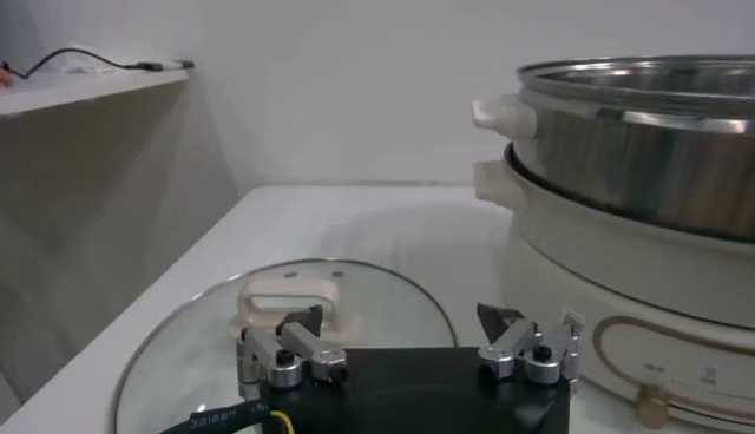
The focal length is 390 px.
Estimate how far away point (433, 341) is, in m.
0.349
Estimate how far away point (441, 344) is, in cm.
34.4
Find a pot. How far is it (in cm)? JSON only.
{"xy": [630, 129], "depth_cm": 21.4}
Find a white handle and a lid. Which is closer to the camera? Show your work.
White handle: at (501, 114), depth: about 29.6 cm
Lid: at (383, 313), depth: about 38.5 cm
Comparison: 29.6 < 38.5
Closer: white handle
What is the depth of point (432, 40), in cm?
59.5
